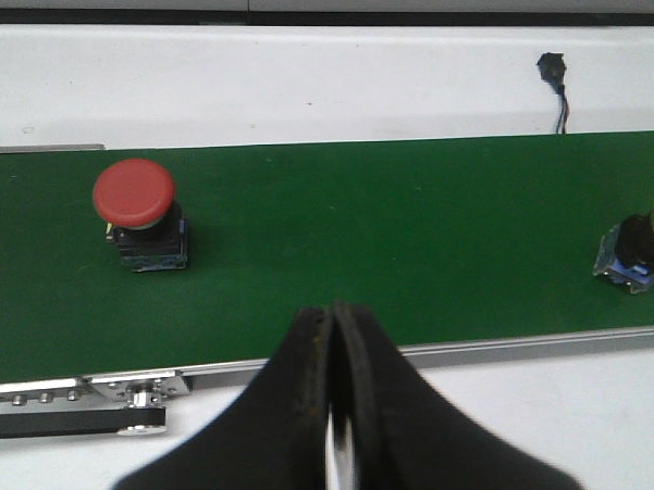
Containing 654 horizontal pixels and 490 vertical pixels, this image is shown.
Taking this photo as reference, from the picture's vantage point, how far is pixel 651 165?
38.9 cm

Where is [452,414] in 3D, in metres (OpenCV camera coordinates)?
(0.017, 0.023, 0.075)

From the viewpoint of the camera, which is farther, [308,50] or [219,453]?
[308,50]

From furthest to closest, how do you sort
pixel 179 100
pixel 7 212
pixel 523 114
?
1. pixel 523 114
2. pixel 179 100
3. pixel 7 212

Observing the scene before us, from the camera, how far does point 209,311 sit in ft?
1.036

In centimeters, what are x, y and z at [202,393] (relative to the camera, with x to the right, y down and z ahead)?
(-8.3, 10.0, 36.6)

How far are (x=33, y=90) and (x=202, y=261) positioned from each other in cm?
24.8

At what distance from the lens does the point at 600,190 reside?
1.233 ft

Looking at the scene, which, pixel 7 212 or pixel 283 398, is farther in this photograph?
pixel 7 212

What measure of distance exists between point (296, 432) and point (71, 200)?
31.2 cm

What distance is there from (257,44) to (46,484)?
1.254ft

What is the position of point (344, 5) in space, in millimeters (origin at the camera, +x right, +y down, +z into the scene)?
(17, -228, 501)

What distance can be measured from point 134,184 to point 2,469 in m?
0.210

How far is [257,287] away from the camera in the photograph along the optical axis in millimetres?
324

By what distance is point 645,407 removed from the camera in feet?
1.278

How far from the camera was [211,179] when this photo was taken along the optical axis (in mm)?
350

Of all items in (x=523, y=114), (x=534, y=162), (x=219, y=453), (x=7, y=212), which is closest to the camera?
(x=219, y=453)

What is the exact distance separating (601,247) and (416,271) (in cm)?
12.5

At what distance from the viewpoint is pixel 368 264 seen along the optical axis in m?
0.337

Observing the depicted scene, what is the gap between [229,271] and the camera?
1.072 feet

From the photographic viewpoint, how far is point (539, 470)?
0.204ft

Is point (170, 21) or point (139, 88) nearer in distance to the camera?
point (139, 88)

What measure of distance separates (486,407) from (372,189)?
6.79 inches
